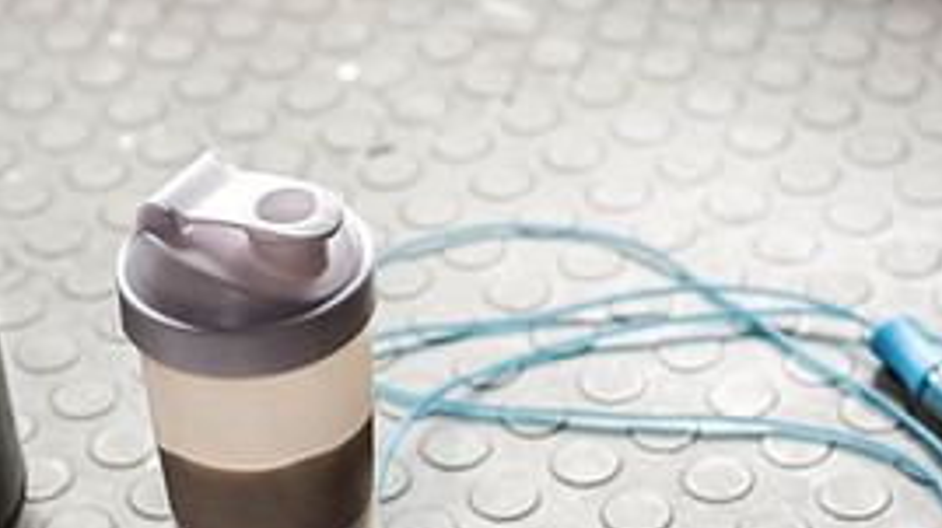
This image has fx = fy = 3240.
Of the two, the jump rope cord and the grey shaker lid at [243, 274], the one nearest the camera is the grey shaker lid.
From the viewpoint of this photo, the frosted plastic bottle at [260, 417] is 1.16 m away.
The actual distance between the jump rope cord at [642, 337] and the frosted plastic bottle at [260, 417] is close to 0.29 m.
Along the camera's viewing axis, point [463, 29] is 1.60 m out.
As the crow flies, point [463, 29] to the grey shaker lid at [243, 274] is 0.49 m.
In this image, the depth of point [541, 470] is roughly 1.34 m.
